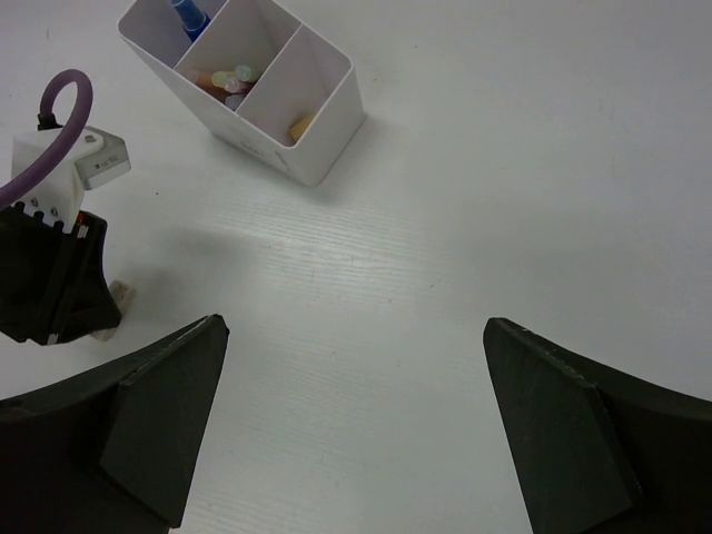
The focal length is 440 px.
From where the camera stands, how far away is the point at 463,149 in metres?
0.387

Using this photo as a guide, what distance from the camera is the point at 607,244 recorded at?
1.120 ft

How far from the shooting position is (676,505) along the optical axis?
0.062 m

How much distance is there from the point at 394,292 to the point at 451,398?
94mm

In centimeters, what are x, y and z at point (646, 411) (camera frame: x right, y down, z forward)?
(4.6, 2.3, 6.7)

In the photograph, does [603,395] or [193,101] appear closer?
[603,395]

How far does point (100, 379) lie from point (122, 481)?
0.021 m

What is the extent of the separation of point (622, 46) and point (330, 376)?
38.6 centimetres

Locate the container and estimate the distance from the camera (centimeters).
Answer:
[329, 120], 35.9 centimeters

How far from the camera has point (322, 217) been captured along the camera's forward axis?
394 millimetres

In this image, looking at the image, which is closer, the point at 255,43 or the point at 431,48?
the point at 255,43

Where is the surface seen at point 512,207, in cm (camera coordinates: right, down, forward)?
(13.3, -4.8, 36.4)

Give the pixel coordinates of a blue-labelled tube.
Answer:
[187, 13]

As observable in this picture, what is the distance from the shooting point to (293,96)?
0.378 m

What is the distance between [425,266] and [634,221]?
0.167 metres

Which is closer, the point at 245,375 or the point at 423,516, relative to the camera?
the point at 423,516

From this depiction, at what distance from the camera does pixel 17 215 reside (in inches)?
10.95

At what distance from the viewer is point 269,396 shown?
1.173 feet

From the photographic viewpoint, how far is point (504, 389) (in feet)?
0.424
